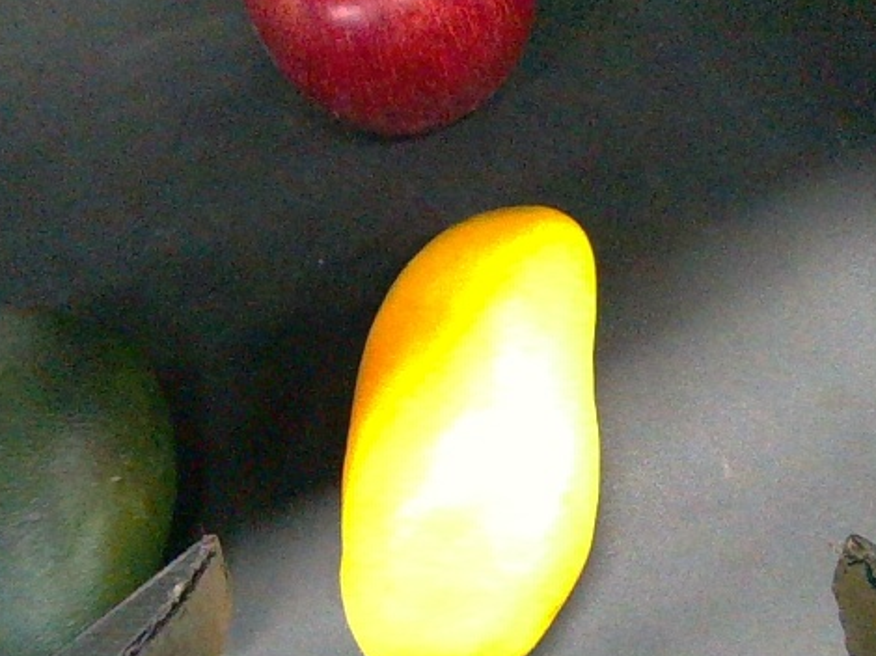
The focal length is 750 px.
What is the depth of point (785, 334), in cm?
20.6
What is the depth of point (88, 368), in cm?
18.3
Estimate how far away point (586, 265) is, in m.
0.173
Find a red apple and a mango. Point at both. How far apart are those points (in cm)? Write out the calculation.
Red apple: at (392, 15), depth ≈ 17.3 cm
Mango: at (472, 453), depth ≈ 15.6 cm
Difference across the image ≈ 10.3 cm
Depth difference = 17.3 - 15.6 = 1.7 cm
Straight-line distance = sqrt(difference across the image^2 + depth difference^2) = sqrt(10.3^2 + 1.7^2) = 10.4 cm
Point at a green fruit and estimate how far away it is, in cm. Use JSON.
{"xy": [45, 483], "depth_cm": 16.5}
